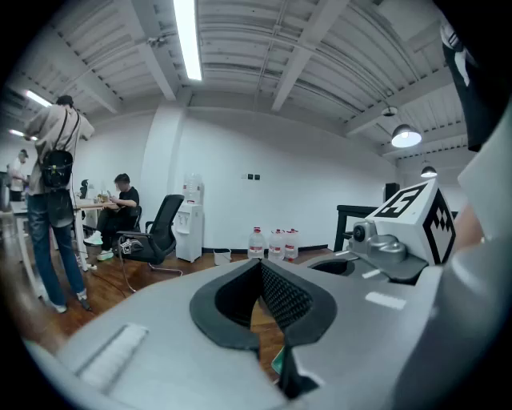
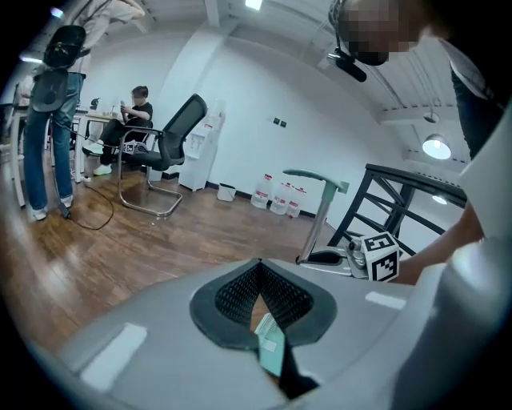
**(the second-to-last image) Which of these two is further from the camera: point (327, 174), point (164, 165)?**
point (327, 174)

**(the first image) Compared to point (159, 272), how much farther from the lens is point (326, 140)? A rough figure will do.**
around 1.1 m

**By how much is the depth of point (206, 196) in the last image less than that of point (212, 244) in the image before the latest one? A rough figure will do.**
0.4 m

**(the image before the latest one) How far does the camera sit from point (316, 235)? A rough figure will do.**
around 2.2 m

